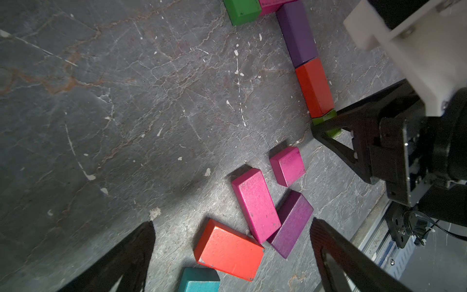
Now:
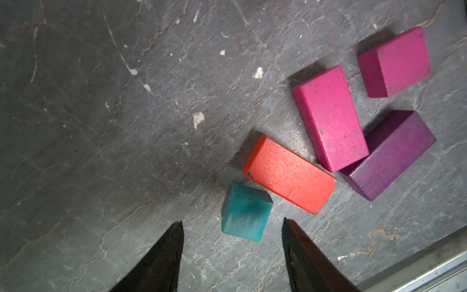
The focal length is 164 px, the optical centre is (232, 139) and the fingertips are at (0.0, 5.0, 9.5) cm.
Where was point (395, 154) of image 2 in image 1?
[294, 223]
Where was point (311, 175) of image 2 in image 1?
[247, 249]
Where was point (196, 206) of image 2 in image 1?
out of view
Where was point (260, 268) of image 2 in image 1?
out of view
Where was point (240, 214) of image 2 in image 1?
out of view
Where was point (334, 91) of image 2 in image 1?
[257, 187]
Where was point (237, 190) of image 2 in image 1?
[188, 275]
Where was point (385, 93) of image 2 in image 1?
[285, 184]
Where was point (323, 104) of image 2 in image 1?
[251, 195]
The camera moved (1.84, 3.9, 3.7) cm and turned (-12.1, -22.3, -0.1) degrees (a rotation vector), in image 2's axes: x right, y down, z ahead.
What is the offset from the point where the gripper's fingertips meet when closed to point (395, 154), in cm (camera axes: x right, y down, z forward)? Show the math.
Match in image 1: (294, 223)
Lens distortion: small, but non-square pixels can throw off triangulation
Depth: about 11.4 cm
Right of the camera = (x - centre x) * depth / focal length = (395 - 232) * 11.4 / 164 = 11.3 cm
Down from the camera = (y - centre y) * depth / focal length = (154 - 139) * 11.4 / 164 = 1.0 cm
From the fingertips = (right, down, depth) - fingertips = (11.3, 1.0, 11.4) - (0.0, 5.0, 9.5) = (11.3, -4.0, 1.9) cm
Between the fingers? no
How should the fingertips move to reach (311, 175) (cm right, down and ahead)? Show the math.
Match in image 1: (247, 249)
Lens distortion: small, but non-square pixels can throw off triangulation
Depth: about 11.2 cm
Right of the camera: about 5.4 cm
Down from the camera: about 2.3 cm
From the fingertips = (right, down, depth) - fingertips = (5.4, 2.3, 11.2) - (0.0, 5.0, 9.5) = (5.4, -2.7, 1.7) cm
Between the fingers? no
